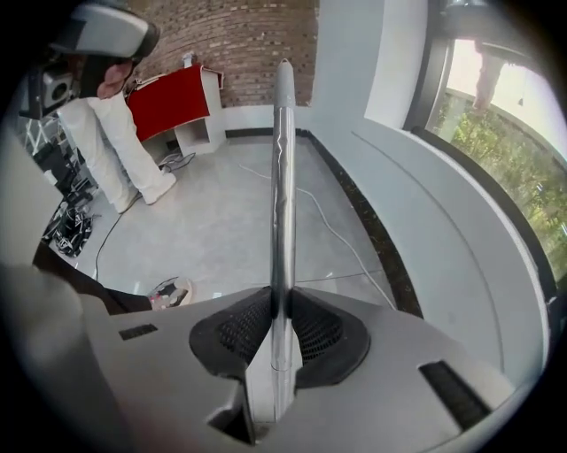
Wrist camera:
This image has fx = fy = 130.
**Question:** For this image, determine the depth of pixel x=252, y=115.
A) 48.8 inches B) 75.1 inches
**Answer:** A

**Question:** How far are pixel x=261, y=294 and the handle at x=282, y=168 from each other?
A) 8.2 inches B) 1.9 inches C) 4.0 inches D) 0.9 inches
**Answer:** C

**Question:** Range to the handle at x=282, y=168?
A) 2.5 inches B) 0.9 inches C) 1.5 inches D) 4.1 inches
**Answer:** D

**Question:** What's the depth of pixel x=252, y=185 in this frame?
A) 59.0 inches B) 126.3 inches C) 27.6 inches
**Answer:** C

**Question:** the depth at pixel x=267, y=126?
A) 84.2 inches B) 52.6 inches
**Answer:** B

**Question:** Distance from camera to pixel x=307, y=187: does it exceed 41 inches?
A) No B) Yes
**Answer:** A

